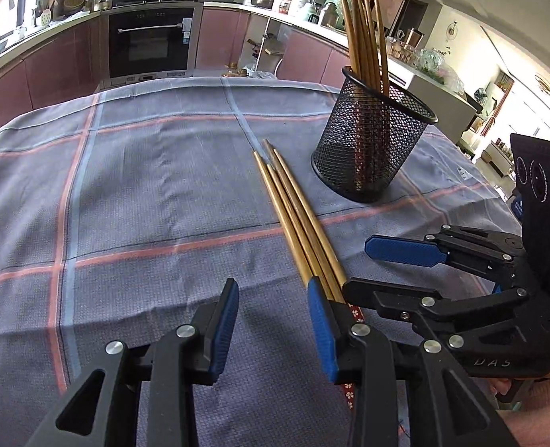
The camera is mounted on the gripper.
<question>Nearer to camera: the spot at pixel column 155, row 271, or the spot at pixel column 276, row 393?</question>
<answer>The spot at pixel column 276, row 393.</answer>
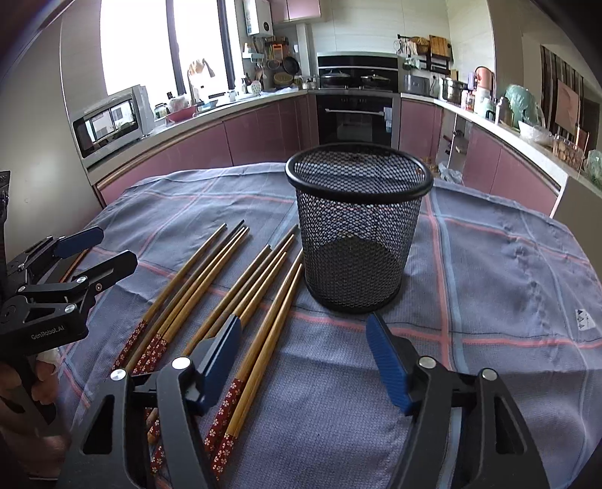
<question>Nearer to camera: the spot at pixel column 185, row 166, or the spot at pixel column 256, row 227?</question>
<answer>The spot at pixel column 256, row 227.</answer>
